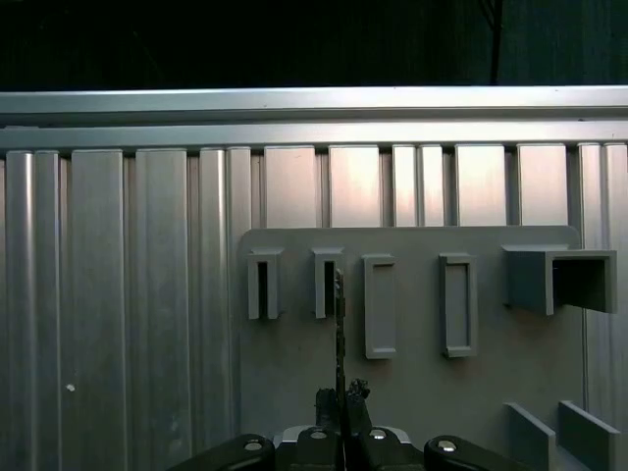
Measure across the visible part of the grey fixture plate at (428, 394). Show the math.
Actual span ≈ 21.0 cm
Edge pixels: (238, 340), (581, 340)
Span in the image = 581 - 238 = 343 px
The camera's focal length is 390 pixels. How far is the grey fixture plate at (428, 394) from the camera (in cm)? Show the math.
Depth = focal length * actual span / span in the image = 390 * 21.0 / 343 = 23.9 cm
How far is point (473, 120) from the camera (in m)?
0.249
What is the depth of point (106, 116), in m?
0.239
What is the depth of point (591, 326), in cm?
24.1
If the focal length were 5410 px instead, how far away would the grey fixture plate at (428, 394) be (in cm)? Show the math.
Depth = focal length * actual span / span in the image = 5410 * 21.0 / 343 = 331.2 cm
